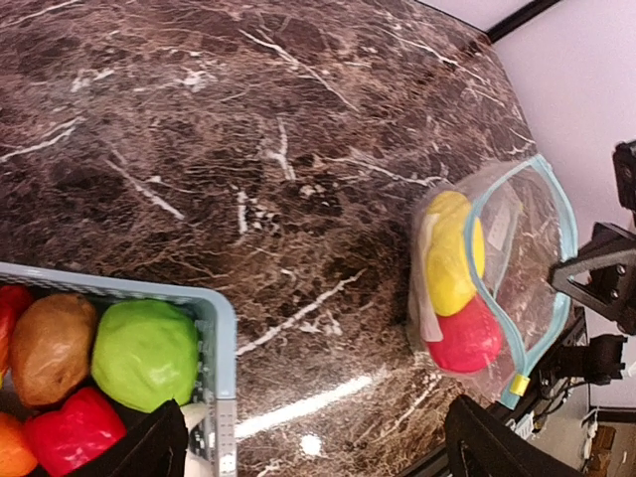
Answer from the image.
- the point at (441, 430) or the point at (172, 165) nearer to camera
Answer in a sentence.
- Between the point at (441, 430) and the point at (172, 165), the lens is nearest to the point at (172, 165).
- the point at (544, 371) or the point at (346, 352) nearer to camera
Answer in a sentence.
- Between the point at (544, 371) and the point at (346, 352), the lens is nearest to the point at (346, 352).
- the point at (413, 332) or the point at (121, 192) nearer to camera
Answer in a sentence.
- Between the point at (413, 332) and the point at (121, 192), the lens is nearest to the point at (121, 192).
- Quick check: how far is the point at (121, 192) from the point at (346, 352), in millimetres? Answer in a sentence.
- The distance from the point at (121, 192) to the point at (346, 352) is 251 millimeters.
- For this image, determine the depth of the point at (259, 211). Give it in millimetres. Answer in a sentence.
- Seen from the camera, the point at (259, 211) lies at a depth of 305 millimeters.
